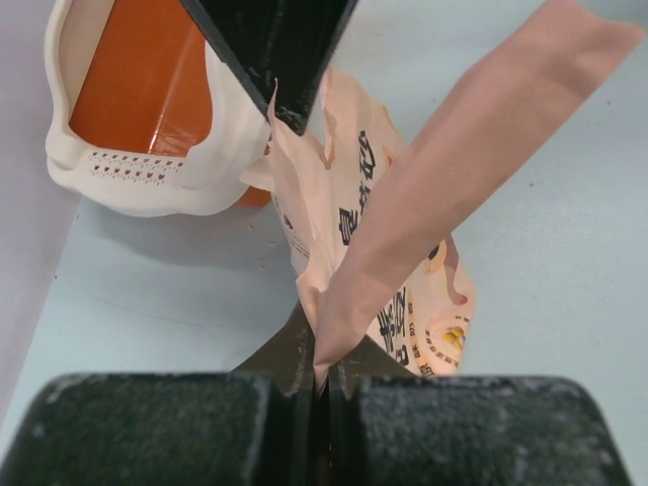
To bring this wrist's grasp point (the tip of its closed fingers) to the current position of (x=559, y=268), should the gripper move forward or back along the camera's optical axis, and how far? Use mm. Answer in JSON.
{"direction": "forward", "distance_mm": 184}

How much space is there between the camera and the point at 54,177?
0.431 metres

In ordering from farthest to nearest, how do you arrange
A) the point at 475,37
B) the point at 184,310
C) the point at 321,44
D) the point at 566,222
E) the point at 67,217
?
the point at 67,217 → the point at 184,310 → the point at 475,37 → the point at 566,222 → the point at 321,44

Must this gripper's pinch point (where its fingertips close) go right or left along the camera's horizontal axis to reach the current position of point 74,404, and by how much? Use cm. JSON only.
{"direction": "left", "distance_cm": 2.0}

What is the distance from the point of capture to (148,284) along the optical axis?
1.604 feet

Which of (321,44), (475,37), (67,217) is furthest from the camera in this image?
(67,217)

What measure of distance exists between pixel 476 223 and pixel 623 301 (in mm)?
129

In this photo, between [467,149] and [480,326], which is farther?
[480,326]

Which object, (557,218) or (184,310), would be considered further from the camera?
(184,310)

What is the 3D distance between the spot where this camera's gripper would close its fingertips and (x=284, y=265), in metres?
0.281

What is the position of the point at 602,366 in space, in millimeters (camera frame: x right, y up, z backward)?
(211, -95, -307)

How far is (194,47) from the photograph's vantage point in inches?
21.96

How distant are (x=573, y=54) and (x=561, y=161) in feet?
1.046

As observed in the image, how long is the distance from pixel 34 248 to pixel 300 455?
639 millimetres

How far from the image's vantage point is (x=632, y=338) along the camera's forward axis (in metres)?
0.305

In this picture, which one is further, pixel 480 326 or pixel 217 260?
pixel 217 260

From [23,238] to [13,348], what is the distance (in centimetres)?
15.4

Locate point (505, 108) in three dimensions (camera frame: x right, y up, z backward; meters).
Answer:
(0.036, 0.029, -0.083)

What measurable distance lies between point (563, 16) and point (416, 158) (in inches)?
1.55

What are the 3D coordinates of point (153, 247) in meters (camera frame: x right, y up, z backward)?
(-0.228, -0.003, -0.501)

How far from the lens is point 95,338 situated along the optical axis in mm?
501

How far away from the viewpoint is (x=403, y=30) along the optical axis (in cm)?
44.4

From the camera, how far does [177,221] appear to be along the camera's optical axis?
498 mm

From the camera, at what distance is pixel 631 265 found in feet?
1.037

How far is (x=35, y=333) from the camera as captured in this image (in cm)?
54.8

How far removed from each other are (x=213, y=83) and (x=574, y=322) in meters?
0.354

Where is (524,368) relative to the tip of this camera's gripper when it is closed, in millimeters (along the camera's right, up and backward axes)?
(161, -84, -176)
